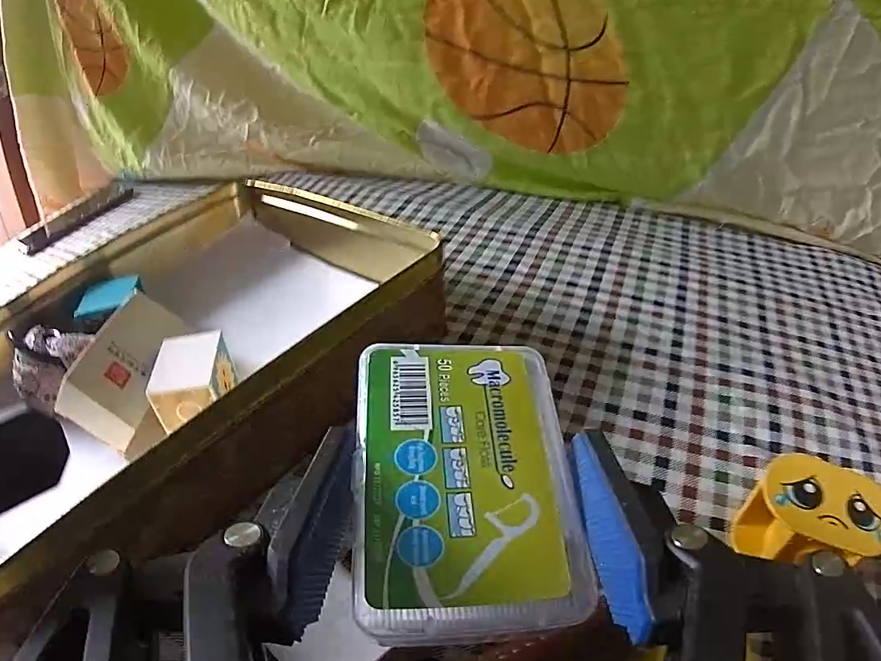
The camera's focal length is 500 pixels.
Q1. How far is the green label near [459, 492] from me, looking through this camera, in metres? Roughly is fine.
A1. The depth is 0.10 metres.

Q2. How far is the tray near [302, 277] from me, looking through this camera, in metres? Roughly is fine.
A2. The depth is 0.30 metres.

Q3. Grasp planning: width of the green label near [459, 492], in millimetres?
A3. Somewhere near 42 millimetres.

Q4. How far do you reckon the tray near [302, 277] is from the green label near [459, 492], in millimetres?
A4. Around 229 millimetres, point to point.

